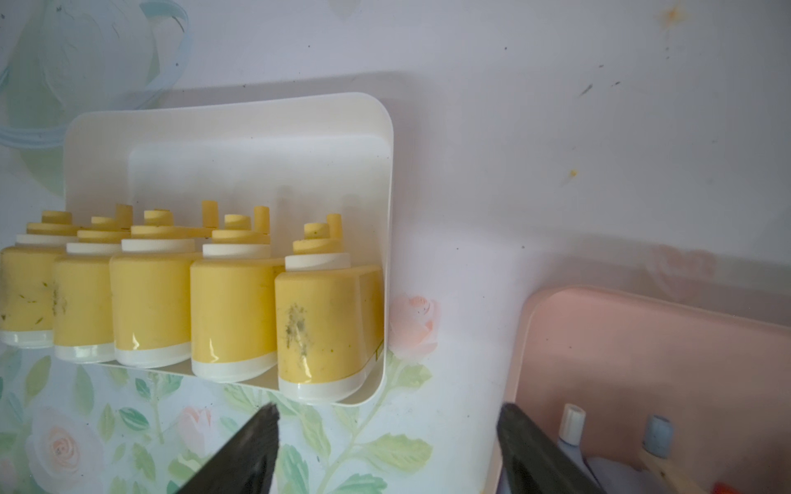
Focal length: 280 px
Query: Along the tool's pointing axis, how far past the tip is the pink tray at (627, 355)?
Result: 0.073 m.
Query: Is the target, the pink tray at (627, 355), left or right of where the fingers are?
Result: Right.
Query: What does the arm have to do, in the gripper's frame, to bring its fingertips to the white tray at (300, 155)?
Result: 0.073 m left, then 0.056 m up, then 0.170 m forward.
